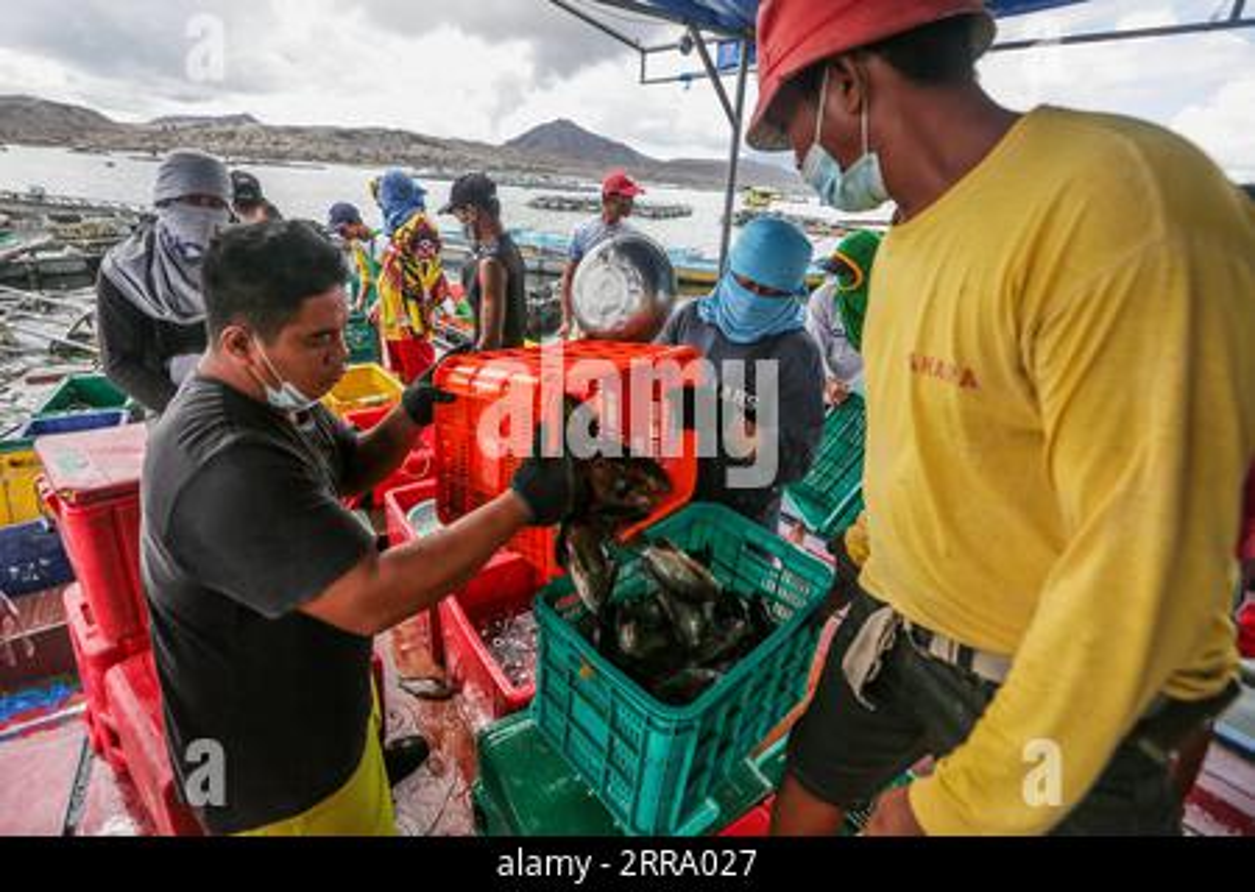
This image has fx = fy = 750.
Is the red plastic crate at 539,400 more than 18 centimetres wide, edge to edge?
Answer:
yep
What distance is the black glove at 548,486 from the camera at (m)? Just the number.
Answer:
1.172
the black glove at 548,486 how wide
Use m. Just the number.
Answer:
0.094
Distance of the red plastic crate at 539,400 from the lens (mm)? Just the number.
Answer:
1254
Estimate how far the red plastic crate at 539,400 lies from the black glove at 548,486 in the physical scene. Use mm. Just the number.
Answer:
164
